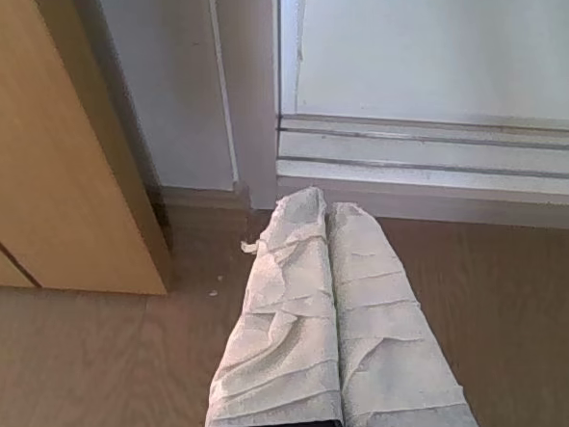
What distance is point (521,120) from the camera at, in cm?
Around 79.2 cm
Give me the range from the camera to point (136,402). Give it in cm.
Around 67.9 cm
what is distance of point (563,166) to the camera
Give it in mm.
Around 764 mm
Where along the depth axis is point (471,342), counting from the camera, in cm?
Around 73.2 cm
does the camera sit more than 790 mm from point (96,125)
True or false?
False
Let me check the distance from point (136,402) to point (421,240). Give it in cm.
Around 39.5 cm
